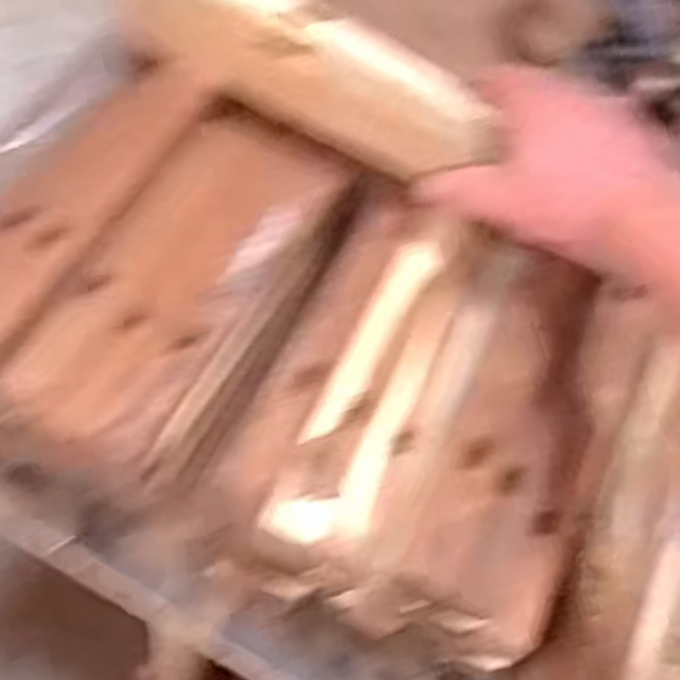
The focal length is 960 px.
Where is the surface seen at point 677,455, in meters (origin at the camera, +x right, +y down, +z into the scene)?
(0.232, 0.080, 0.665)

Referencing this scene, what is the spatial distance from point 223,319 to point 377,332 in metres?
0.09

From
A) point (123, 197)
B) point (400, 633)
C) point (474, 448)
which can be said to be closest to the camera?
point (474, 448)

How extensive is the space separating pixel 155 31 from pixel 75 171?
104 millimetres

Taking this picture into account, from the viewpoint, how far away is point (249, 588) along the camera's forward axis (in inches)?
22.99

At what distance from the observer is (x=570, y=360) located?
1.774 ft

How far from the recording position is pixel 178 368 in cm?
51.5

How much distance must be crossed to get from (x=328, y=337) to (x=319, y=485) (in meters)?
0.09

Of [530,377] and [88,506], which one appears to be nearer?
[530,377]

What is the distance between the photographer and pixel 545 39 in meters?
0.90

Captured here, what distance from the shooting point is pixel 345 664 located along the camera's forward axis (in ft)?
1.92

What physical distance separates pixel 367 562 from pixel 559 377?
0.497 feet

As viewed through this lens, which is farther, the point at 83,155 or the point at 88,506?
the point at 88,506

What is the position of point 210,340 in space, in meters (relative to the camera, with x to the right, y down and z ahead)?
(-0.071, 0.001, 0.527)

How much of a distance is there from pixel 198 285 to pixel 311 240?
7.3cm

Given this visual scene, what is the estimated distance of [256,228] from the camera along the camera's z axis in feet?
1.83

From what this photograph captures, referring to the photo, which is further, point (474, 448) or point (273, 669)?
point (273, 669)

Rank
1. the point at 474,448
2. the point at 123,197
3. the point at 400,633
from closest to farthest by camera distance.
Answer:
1. the point at 474,448
2. the point at 123,197
3. the point at 400,633

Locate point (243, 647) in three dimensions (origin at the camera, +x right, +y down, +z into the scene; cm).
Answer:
(-6.0, 19.0, 57.8)

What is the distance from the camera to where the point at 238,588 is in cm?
58.3

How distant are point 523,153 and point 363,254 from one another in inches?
4.31

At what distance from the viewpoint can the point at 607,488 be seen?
25.29 inches

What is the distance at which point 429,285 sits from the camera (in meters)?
0.55
